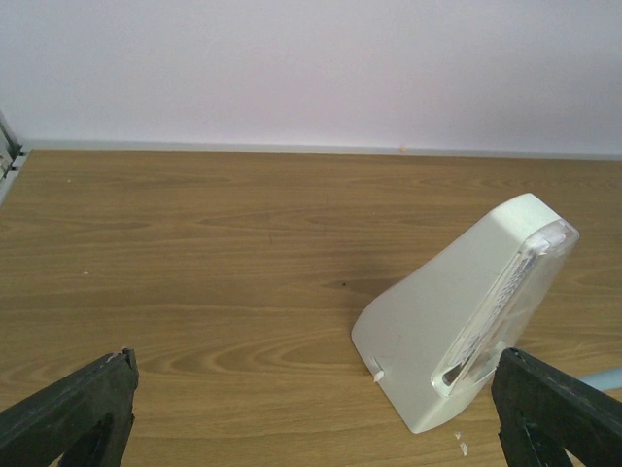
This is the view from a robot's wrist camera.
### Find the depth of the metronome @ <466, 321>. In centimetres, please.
23.6

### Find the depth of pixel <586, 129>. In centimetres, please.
61.2

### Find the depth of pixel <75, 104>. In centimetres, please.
46.9

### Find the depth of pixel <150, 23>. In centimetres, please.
41.0

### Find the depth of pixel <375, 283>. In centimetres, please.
40.6

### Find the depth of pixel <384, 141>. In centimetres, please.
57.8

